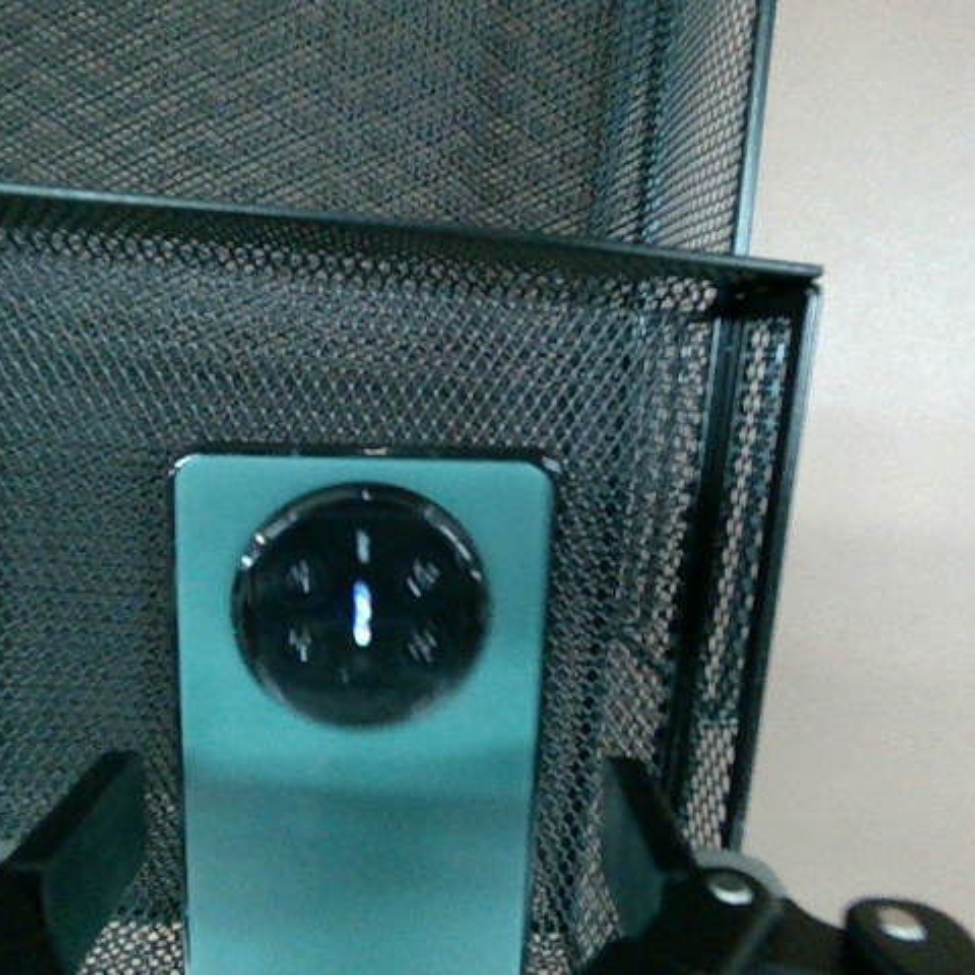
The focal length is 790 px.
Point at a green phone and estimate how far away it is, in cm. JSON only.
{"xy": [366, 815], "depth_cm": 15.3}
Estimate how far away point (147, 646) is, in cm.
28.3
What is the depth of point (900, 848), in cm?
32.0
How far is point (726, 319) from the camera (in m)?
0.154
